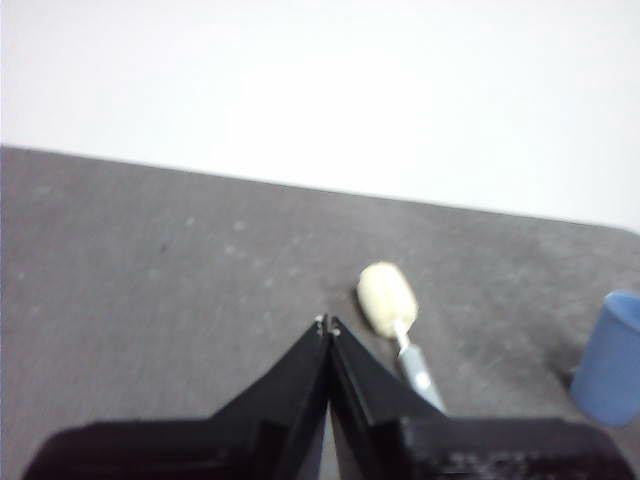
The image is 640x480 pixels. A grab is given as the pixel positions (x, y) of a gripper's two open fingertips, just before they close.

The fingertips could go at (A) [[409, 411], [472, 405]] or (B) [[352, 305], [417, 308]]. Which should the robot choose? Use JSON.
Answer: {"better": "B", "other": "off_balance"}

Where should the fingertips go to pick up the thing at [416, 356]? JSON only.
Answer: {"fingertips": [[361, 319], [422, 314]]}

